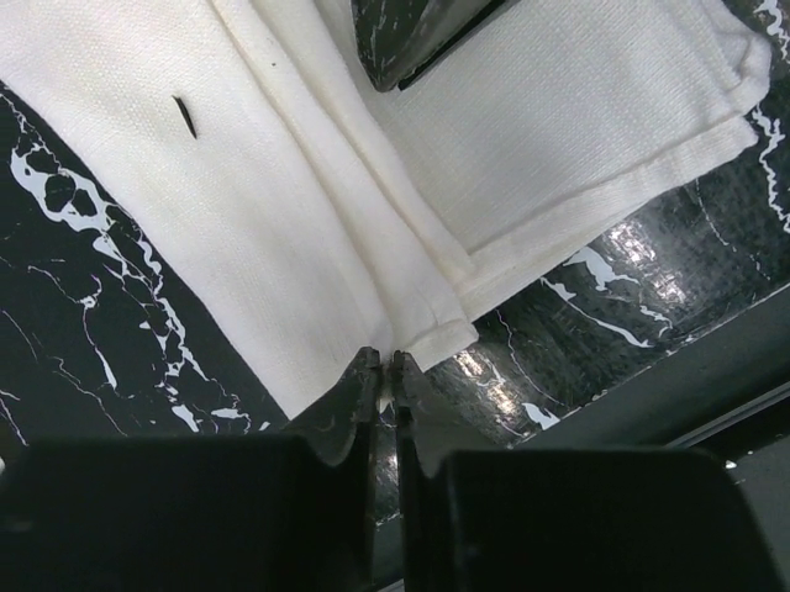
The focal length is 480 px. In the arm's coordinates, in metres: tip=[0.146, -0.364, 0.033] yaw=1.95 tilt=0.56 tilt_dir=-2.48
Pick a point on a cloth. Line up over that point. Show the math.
Cloth: at (338, 216)
Going straight down, the gripper lands at: (393, 356)
Error right in the image ≈ -0.018 m
Error up in the image ≈ 0.043 m
Image right, in the arm's axes = (cos(yaw), sin(yaw)) = (cos(1.95), sin(1.95)) = (-0.370, 0.929)
Image up, in the arm's axes = (-sin(yaw), cos(yaw)) = (-0.929, -0.370)
Move = error right · image right + error up · image up = -0.018 · (-0.370, 0.929) + 0.043 · (-0.929, -0.370) = (-0.033, -0.033) m
Goal = tip + move = (0.146, -0.364) + (-0.033, -0.033) = (0.113, -0.397) m
Length of the move = √((-0.033)² + (-0.033)²) = 0.047 m
Lined up already (within 0.02 m)? 0.047 ≥ 0.02, so no
